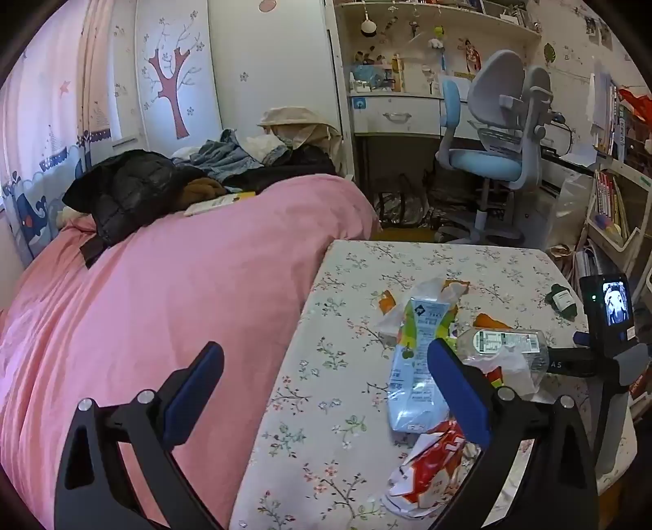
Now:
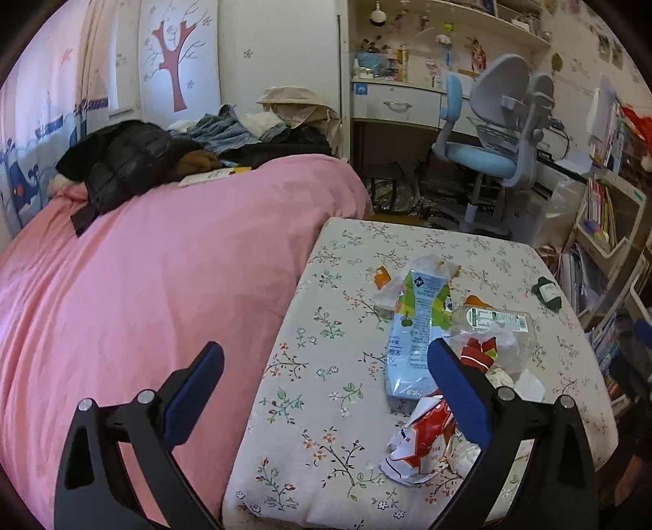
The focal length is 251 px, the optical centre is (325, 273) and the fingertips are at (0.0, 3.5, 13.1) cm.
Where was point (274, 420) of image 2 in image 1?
[276, 454]
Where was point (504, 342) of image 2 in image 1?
[514, 366]
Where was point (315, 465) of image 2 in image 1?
[315, 498]
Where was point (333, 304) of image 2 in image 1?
[337, 334]
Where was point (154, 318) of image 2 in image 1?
[161, 349]
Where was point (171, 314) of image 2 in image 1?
[177, 345]
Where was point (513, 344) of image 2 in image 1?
[524, 367]
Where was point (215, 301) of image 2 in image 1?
[219, 332]
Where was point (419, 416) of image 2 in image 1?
[417, 454]
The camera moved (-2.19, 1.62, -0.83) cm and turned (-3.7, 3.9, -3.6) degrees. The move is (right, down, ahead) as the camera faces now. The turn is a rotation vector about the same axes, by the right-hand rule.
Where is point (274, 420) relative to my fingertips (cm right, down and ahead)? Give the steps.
In image 1: (276, 454)
Lens distortion: too large to triangulate
Estimated depth: about 20.5 cm
Right of the camera: about -4.8 cm
Down from the camera: about 13.9 cm
From the fingertips = (right, down, depth) - fingertips = (-4.8, 13.9, 20.5) - (0.0, 3.5, 13.1) = (-4.8, 10.4, 7.4) cm
Is that point where the fingertips would close? no
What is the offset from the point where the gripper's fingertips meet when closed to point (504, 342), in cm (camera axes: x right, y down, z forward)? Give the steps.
In image 1: (514, 366)
Lens distortion: too large to triangulate
Estimated depth: about 19.8 cm
Right of the camera: about 18.0 cm
Down from the camera: about 6.9 cm
From the fingertips = (right, down, depth) - fingertips = (18.0, 6.9, 19.8) - (0.0, 3.5, 13.1) = (18.0, 3.4, 6.7) cm
Is that point where the fingertips would close? no
